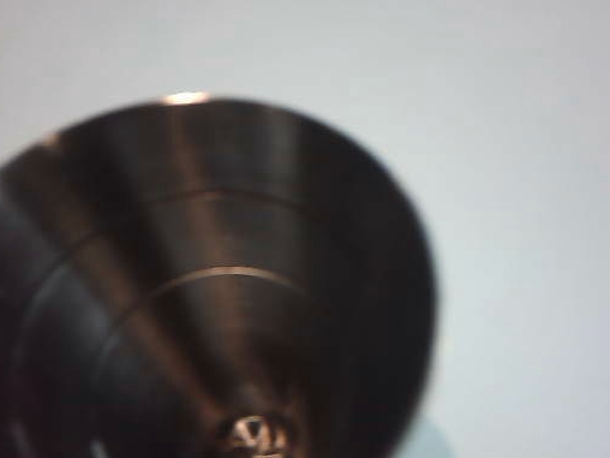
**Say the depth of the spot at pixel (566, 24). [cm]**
About 27.4 cm from the camera.

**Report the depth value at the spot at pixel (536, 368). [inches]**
The camera is 6.6 in from the spot at pixel (536, 368).

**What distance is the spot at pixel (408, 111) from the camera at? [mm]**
Somewhere near 241 mm.

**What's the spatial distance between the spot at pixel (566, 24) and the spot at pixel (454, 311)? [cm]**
Somewhere around 18.0 cm.

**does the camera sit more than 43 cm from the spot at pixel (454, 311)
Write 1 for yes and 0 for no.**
0

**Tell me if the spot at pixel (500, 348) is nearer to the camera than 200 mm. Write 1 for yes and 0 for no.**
1

